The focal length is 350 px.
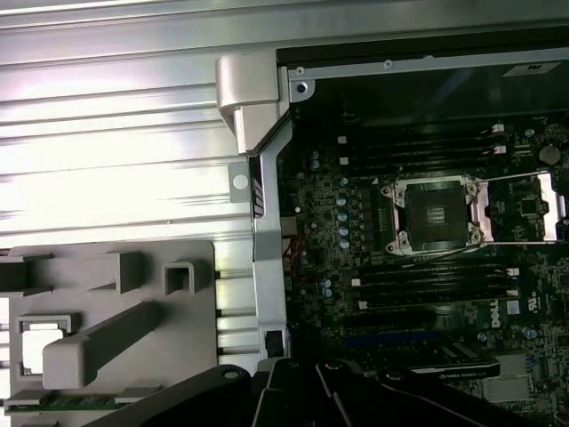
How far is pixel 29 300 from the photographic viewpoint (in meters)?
0.366

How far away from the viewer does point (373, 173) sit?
1.130ft

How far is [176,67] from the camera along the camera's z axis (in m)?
0.371

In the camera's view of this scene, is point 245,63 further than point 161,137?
No

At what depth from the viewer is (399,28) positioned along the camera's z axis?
0.361 metres

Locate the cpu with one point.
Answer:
[40, 348]

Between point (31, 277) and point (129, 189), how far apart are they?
0.453ft

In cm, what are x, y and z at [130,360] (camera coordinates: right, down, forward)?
(-15.8, 14.5, 36.1)

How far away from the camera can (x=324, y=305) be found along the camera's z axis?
13.52 inches

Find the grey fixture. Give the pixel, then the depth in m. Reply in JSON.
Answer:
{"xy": [107, 266], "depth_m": 0.364}

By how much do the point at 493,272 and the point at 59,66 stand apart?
0.496 meters

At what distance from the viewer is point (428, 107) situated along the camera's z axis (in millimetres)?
299

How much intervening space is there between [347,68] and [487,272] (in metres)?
0.251

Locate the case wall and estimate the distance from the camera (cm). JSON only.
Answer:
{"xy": [266, 259], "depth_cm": 19.6}

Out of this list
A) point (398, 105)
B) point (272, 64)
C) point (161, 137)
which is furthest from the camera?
point (161, 137)

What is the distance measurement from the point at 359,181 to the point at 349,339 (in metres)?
0.152

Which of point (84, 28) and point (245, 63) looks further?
point (84, 28)

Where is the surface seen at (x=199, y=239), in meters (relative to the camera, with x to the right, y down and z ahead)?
(-0.086, 0.020, 0.367)

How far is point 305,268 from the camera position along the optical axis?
0.341 m

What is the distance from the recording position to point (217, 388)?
0.097 metres
